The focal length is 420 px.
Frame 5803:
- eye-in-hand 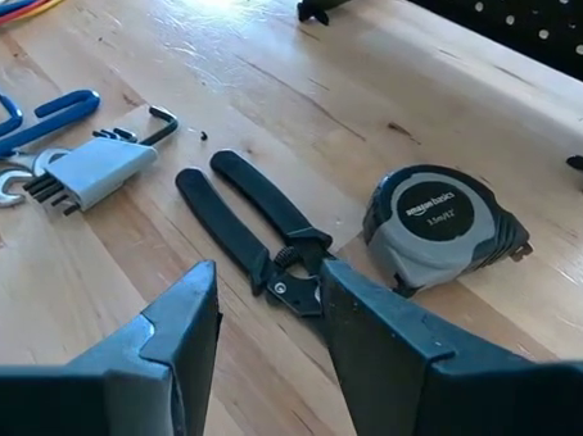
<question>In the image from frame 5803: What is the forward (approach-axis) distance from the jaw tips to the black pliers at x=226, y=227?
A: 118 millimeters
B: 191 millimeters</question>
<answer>A</answer>
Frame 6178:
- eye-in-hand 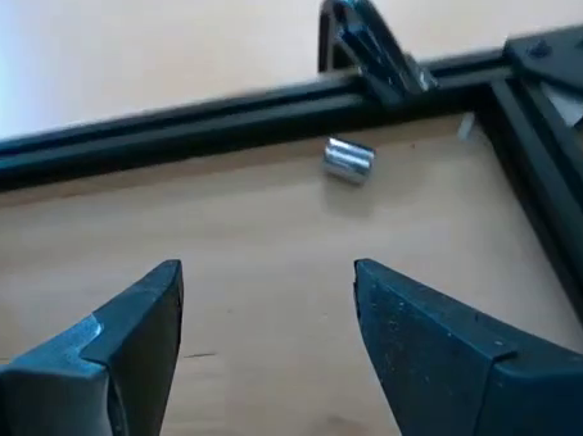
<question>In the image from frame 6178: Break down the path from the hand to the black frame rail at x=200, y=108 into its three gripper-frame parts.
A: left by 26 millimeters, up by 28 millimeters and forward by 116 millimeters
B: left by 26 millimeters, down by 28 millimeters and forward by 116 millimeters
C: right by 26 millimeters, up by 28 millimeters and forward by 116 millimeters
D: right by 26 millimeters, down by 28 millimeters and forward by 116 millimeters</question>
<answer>A</answer>
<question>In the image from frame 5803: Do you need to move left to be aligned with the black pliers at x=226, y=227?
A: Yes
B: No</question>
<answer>A</answer>
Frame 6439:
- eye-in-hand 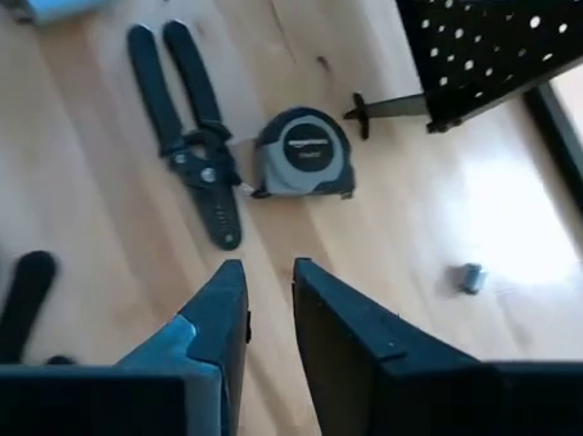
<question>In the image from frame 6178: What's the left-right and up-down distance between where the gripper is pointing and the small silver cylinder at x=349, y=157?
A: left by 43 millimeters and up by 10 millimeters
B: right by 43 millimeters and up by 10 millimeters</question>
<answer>B</answer>
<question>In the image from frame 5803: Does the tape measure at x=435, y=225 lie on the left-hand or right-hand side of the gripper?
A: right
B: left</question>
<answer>A</answer>
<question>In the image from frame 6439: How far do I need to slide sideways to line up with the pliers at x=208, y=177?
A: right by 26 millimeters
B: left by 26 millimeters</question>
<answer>B</answer>
